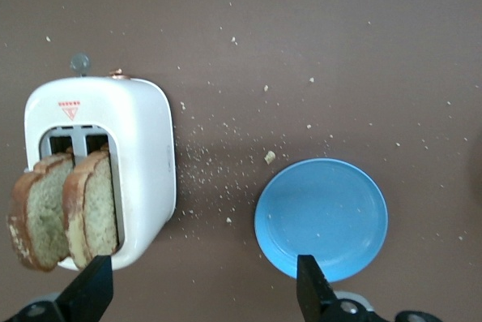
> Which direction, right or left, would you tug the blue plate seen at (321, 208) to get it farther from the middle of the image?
Right
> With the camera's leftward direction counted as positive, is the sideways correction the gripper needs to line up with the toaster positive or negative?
Positive
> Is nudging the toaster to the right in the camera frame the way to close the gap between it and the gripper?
Yes
